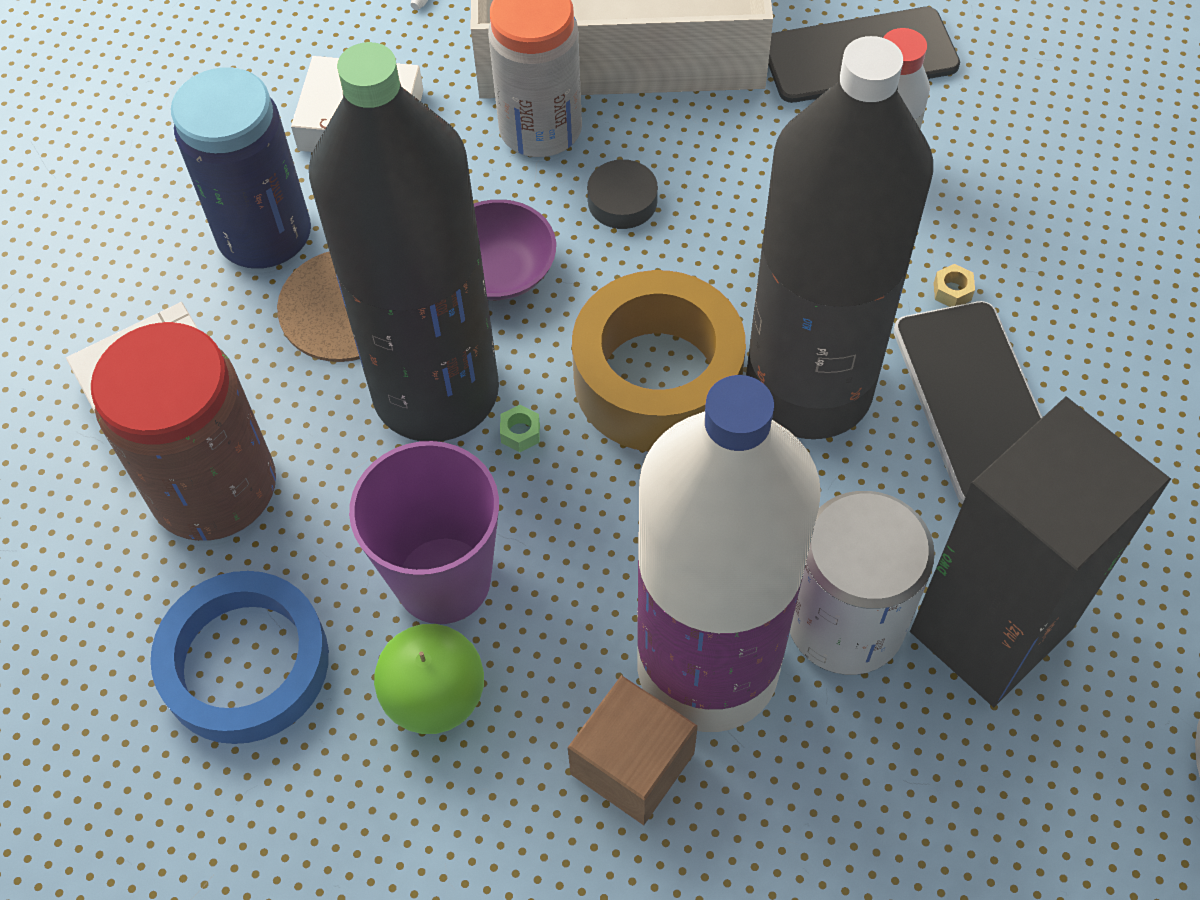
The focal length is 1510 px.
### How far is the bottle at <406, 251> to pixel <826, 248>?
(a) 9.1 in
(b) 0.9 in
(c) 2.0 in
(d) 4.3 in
(a)

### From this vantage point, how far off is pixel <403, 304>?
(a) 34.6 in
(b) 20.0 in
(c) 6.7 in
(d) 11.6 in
(a)

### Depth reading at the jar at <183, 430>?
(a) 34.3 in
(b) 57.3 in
(a)

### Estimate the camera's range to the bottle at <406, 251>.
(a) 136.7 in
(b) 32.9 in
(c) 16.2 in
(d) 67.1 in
(b)

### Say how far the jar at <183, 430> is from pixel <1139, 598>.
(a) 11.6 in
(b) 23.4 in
(b)

